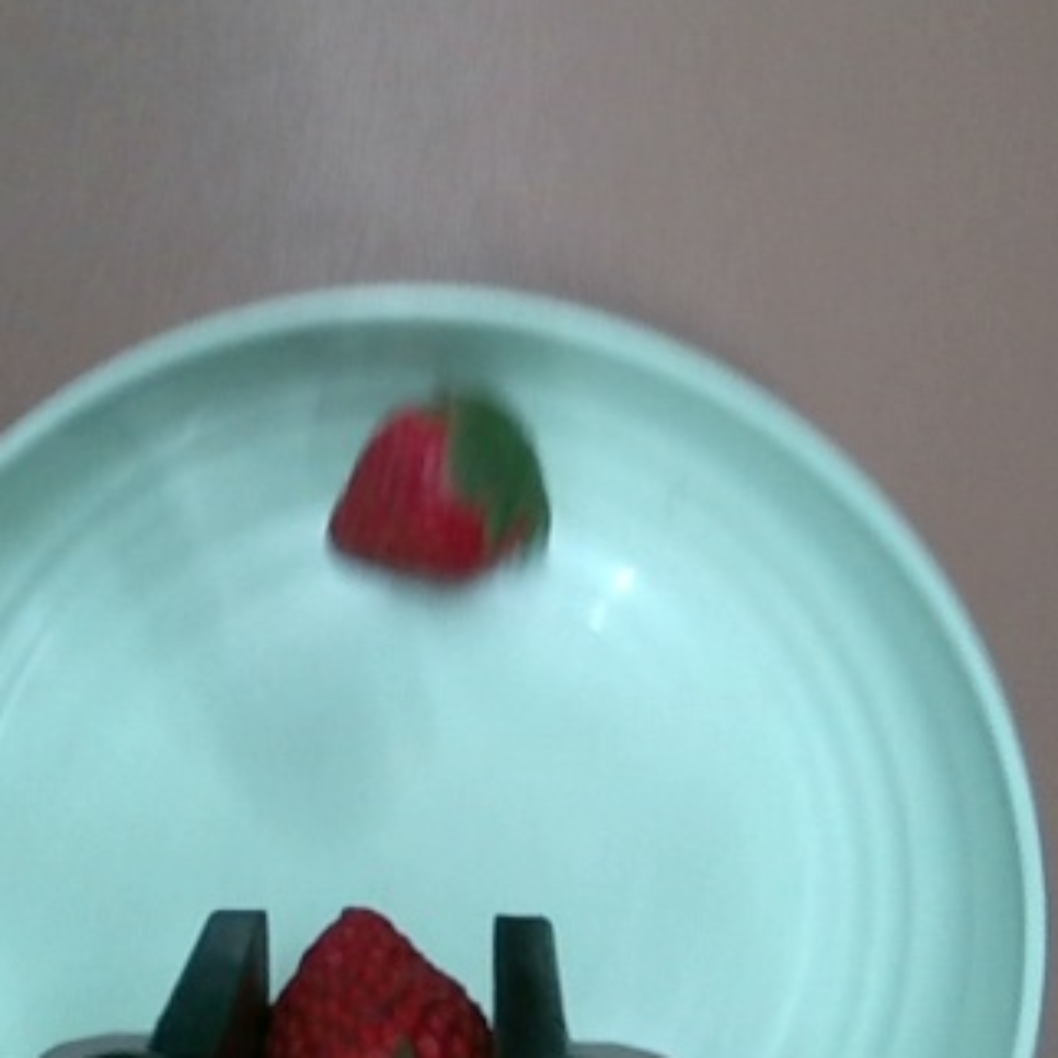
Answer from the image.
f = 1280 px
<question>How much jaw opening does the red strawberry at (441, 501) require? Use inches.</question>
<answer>1.4 in.</answer>
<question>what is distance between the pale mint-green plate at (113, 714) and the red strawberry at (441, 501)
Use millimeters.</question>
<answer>70 mm.</answer>
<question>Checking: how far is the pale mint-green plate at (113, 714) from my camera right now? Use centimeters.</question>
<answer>21.8 cm.</answer>
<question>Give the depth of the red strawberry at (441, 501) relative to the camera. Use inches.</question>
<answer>7.8 in.</answer>
